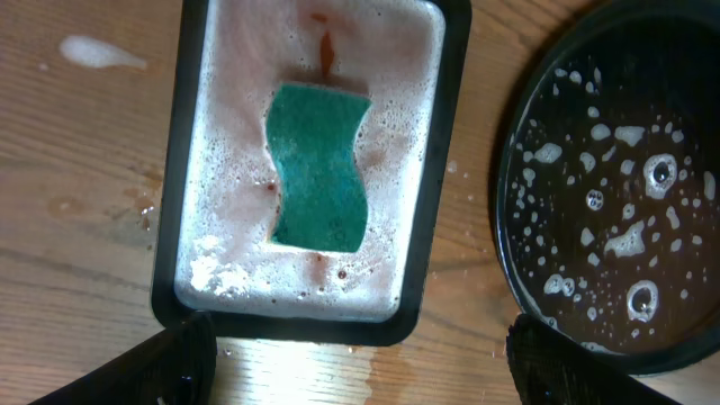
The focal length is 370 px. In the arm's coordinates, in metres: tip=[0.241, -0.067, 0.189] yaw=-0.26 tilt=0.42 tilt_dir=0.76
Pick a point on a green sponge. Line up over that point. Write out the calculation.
Green sponge: pixel (316, 114)
Going straight down, the gripper lands at: (306, 225)
Offset right in the image ≈ 0.007 m
Offset up in the image ≈ 0.078 m
Image right, in the arm's axes = (cos(yaw), sin(yaw)) = (cos(-0.26), sin(-0.26)) = (0.966, -0.257)
Image up, in the arm's axes = (-sin(yaw), cos(yaw)) = (0.257, 0.966)
Move = offset right × image right + offset up × image up = 0.007 × (0.966, -0.257) + 0.078 × (0.257, 0.966) = (0.027, 0.074) m
Target = tip + move = (0.241, -0.067) + (0.027, 0.074) = (0.268, 0.007) m
Length of the move = √(0.027² + 0.074²) = 0.079 m
Lined up before moving (within 0.02 m)? 0.079 ≥ 0.02, so no
